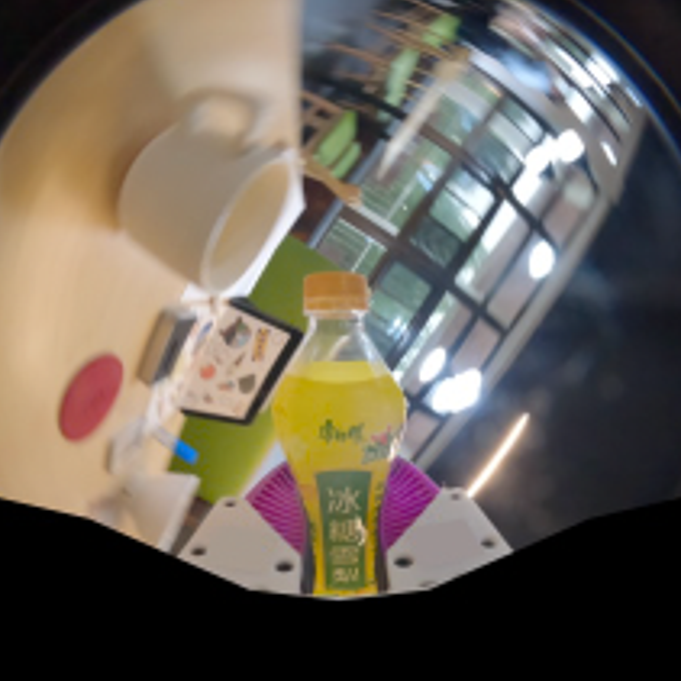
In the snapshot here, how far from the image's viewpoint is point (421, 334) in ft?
10.195

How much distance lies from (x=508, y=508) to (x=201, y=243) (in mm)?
3155

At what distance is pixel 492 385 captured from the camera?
3.132m

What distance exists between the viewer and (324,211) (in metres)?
2.622

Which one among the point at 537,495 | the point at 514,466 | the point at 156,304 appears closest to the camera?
the point at 156,304

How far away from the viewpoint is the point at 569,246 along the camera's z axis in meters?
2.554

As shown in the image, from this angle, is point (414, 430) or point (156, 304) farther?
point (414, 430)

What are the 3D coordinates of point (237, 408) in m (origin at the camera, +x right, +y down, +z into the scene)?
(-0.216, 0.141, 0.550)

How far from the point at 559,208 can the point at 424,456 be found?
12.425ft

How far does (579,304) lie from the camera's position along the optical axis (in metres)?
2.359

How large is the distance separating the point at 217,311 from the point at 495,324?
336.0 centimetres

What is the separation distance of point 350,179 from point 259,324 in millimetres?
2512

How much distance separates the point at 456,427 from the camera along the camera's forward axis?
3264mm

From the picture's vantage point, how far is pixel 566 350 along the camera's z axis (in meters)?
2.354

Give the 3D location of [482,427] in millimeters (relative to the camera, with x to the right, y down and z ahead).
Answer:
(1702, 1039, 2960)

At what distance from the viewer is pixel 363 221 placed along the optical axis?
2801mm

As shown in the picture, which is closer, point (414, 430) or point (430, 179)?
point (430, 179)
